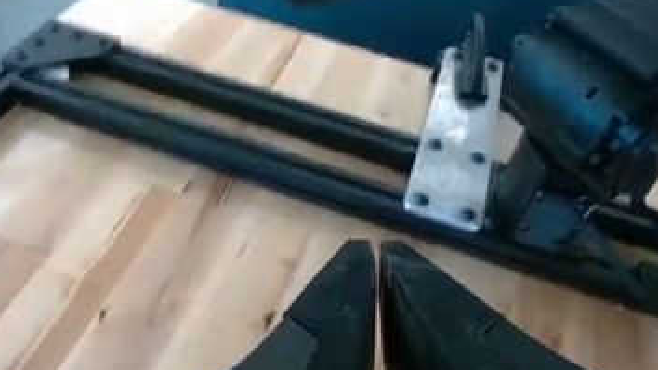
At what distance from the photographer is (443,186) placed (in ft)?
1.27

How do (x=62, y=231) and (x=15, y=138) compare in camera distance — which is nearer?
(x=62, y=231)

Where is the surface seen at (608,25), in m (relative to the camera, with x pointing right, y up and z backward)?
(0.138, 0.079, -0.295)

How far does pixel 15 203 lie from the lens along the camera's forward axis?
0.36 meters

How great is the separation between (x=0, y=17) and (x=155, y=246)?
196.2cm

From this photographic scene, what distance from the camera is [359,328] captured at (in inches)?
2.79

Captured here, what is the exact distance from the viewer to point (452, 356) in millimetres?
65

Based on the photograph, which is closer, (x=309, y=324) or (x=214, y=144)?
(x=309, y=324)

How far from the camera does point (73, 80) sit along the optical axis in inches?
16.92

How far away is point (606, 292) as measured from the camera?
14.51 inches

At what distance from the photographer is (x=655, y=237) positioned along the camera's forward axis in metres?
0.39

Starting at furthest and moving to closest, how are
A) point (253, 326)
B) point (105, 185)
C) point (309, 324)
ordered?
point (105, 185)
point (253, 326)
point (309, 324)

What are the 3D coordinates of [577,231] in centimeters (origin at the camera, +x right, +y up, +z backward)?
(14.5, -2.7, -35.3)

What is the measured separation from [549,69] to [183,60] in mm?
285

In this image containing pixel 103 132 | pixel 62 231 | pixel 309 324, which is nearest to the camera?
pixel 309 324

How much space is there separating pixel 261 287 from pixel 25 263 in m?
0.13

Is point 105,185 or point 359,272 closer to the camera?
point 359,272

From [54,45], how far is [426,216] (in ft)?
0.98

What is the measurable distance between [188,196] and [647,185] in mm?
265

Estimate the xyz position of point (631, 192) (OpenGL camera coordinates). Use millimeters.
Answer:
(155, -4, -309)

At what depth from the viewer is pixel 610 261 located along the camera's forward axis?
1.202 feet

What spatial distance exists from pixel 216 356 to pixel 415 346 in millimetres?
259

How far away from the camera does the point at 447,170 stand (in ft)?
1.31
